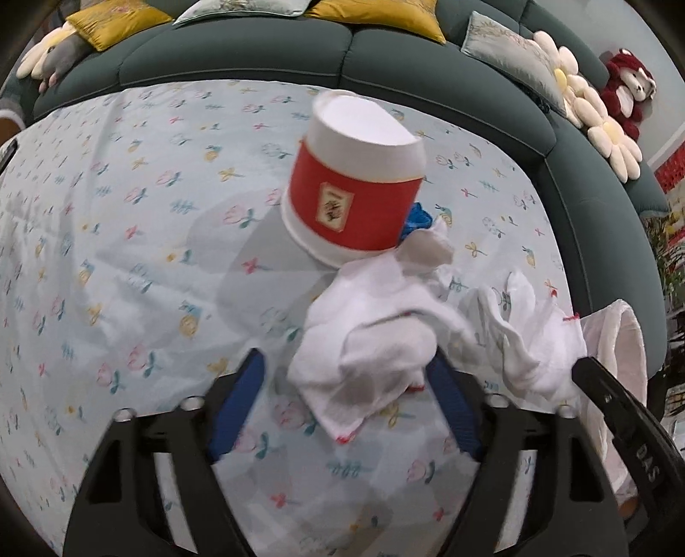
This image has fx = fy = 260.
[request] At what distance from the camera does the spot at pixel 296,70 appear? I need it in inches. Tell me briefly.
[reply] Along the camera's viewing axis, the spot at pixel 296,70 is 19.3 in out.
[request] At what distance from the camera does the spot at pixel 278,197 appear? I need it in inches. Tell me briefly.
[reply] Along the camera's viewing axis, the spot at pixel 278,197 is 6.7 in out.
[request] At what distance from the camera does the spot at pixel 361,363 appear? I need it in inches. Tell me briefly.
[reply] Along the camera's viewing axis, the spot at pixel 361,363 is 4.0 in out.
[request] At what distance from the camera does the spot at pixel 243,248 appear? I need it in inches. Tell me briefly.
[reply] Along the camera's viewing axis, the spot at pixel 243,248 is 6.0 in out.
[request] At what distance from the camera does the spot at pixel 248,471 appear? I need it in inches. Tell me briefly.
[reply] Along the camera's viewing axis, the spot at pixel 248,471 is 4.1 in out.
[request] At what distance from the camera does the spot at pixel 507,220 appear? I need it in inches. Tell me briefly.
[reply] Along the camera's viewing axis, the spot at pixel 507,220 is 8.3 in out.
